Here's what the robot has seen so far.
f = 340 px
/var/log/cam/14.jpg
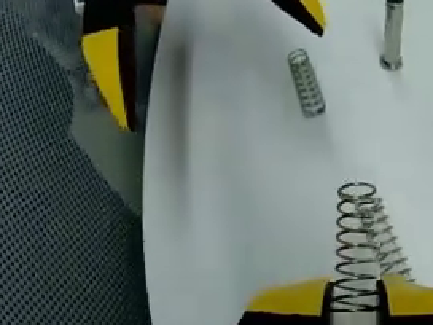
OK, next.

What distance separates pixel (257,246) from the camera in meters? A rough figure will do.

Pixel (257,246) has a depth from the camera of 0.19 m.

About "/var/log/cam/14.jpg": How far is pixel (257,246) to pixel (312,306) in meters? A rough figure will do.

Measured in 3D, the distance from pixel (257,246) to pixel (312,306) is 0.10 m.

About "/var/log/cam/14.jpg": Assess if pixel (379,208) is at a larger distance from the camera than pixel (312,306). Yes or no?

yes

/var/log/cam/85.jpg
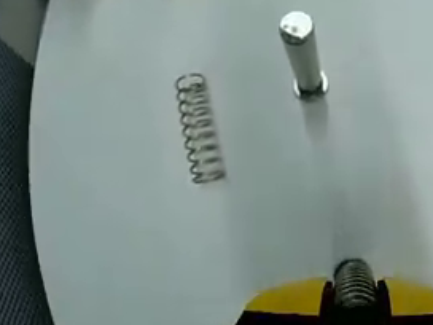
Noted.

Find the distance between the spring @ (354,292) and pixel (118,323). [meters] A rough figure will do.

The estimated distance from pixel (118,323) to the spring @ (354,292) is 0.14 m.

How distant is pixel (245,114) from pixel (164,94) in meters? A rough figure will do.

Pixel (245,114) lies at a distance from pixel (164,94) of about 0.05 m.

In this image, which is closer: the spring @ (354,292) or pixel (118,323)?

Between the spring @ (354,292) and pixel (118,323), the one more in the foreground is the spring @ (354,292).

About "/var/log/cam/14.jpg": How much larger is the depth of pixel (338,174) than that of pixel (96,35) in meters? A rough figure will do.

The extra depth of pixel (338,174) over pixel (96,35) is 0.04 m.

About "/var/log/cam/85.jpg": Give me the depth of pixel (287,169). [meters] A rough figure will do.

Pixel (287,169) has a depth from the camera of 0.15 m.

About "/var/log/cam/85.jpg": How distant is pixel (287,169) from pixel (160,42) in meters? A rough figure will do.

The 3D distance between pixel (160,42) and pixel (287,169) comes to 0.11 m.

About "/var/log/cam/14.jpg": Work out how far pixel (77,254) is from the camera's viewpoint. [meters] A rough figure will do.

The z-distance from the camera to pixel (77,254) is 0.21 m.

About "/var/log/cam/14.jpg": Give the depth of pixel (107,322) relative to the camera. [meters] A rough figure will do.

Measured from the camera, pixel (107,322) is 0.20 m away.

